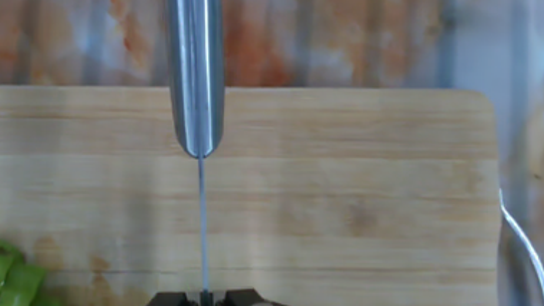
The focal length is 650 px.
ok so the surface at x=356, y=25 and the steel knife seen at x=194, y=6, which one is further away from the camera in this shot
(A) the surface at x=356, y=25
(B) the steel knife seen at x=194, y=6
A
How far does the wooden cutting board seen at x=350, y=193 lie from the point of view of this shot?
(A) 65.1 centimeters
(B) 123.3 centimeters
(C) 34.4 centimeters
C
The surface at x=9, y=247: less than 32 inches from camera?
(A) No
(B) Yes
B
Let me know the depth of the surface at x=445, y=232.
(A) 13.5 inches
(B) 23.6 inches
A
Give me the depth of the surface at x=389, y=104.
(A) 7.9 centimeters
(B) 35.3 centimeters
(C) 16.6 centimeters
B
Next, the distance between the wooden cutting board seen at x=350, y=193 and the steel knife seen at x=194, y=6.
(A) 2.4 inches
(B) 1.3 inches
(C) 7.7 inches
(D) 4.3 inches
C
